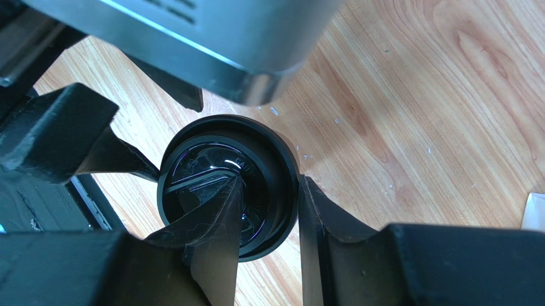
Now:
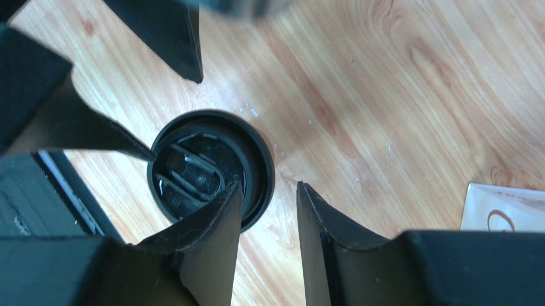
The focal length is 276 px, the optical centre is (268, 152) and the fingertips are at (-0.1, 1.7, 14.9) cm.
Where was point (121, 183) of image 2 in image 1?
[133, 186]
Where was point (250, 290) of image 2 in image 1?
[269, 303]
